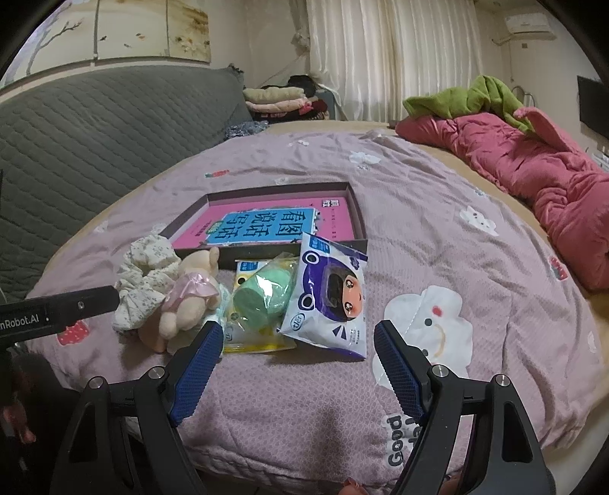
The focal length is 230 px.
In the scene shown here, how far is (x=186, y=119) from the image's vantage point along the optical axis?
0.952 meters

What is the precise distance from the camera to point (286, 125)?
1.496m

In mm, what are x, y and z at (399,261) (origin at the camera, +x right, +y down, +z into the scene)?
(122, 1, 272)

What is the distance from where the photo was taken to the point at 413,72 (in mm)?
1851

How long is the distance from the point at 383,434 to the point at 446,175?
0.618 m

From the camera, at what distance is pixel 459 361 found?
6.34 inches

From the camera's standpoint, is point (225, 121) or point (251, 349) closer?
point (251, 349)

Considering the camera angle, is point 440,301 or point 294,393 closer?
point 294,393

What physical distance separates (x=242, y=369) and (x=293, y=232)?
214 mm

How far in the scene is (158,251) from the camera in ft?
0.709

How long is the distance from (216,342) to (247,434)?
0.095 m

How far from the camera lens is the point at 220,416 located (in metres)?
0.147

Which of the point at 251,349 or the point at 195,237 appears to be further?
the point at 195,237

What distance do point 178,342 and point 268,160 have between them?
62.4 centimetres

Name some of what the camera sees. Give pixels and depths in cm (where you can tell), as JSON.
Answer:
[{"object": "white cartoon packet", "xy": [331, 301], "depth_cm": 19.3}, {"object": "shallow box", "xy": [356, 208]}, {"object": "pink book", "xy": [267, 225], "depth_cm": 37.1}, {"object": "grey quilted headboard", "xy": [95, 126]}, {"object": "crumpled red quilt", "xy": [533, 168]}, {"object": "green cloth", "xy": [464, 97], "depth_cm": 66.2}]

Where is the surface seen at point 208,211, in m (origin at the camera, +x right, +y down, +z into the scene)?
(-0.190, -0.101, 0.453)

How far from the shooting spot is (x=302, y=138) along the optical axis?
895mm

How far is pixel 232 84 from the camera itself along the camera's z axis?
1387mm
